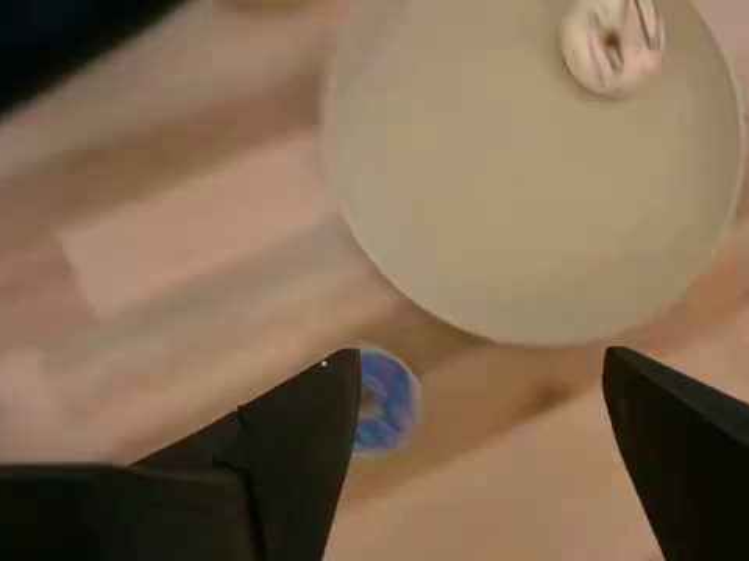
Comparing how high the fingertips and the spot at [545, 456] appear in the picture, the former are higher.
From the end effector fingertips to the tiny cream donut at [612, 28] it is 8.1 inches.
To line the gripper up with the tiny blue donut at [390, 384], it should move 1.3 inches left and 2.6 inches down.
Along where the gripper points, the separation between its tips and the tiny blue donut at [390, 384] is 4.2 inches.
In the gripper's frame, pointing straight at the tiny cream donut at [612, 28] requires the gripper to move up.
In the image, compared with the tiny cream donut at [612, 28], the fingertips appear lower.
